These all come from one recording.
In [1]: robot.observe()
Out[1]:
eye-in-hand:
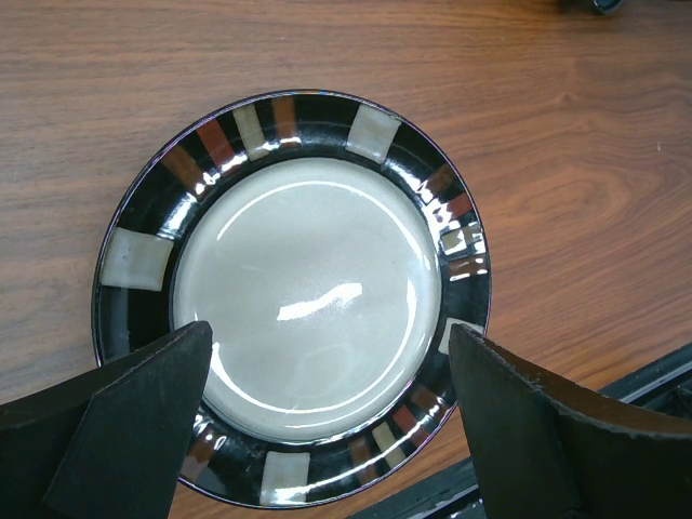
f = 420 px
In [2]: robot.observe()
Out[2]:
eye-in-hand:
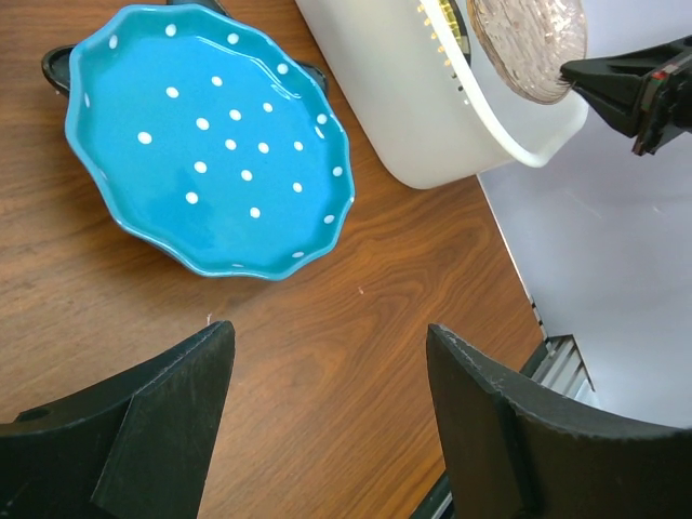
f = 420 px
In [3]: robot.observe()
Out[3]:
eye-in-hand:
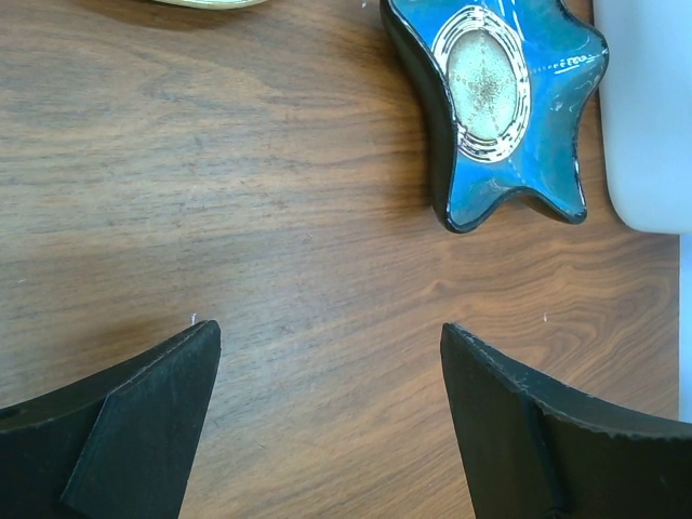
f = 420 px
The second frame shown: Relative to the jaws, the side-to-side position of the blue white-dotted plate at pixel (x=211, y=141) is 9 centimeters left.
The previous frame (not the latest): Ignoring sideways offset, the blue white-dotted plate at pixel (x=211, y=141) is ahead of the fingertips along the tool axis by 17 centimeters.
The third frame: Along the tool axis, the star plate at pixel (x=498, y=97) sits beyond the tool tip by 21 centimeters.
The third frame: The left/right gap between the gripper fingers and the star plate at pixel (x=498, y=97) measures 12 centimeters right.
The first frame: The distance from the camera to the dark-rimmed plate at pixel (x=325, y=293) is 24 centimeters.
